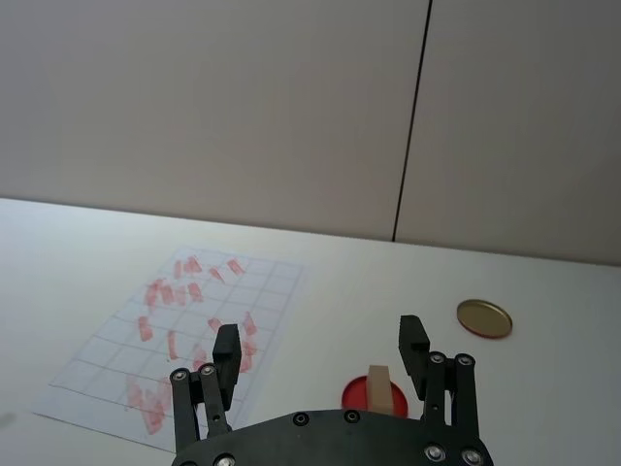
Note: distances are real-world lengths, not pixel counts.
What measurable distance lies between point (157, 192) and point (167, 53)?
228mm

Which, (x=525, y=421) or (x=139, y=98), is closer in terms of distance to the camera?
(x=525, y=421)

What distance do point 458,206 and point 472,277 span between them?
0.385 feet

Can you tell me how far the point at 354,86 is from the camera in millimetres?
552

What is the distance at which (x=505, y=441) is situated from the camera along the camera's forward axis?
1.212ft

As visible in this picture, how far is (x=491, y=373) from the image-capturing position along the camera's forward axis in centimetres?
42.8

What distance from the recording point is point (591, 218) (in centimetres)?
58.2

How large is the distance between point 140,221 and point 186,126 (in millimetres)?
178

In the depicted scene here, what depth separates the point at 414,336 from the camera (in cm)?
16.2

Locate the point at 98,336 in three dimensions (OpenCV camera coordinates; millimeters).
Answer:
(-252, 122, 445)

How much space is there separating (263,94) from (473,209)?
0.370 m

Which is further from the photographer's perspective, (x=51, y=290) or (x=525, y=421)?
(x=51, y=290)

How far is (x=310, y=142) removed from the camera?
0.593m

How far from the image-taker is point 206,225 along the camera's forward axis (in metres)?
0.638

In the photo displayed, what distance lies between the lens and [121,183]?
669mm

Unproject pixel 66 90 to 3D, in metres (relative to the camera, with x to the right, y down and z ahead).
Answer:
(-0.400, -0.232, 0.614)

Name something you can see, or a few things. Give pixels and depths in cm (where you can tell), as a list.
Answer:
- stamp (381, 386)
- flat round gold disc (483, 318): 49.0 cm
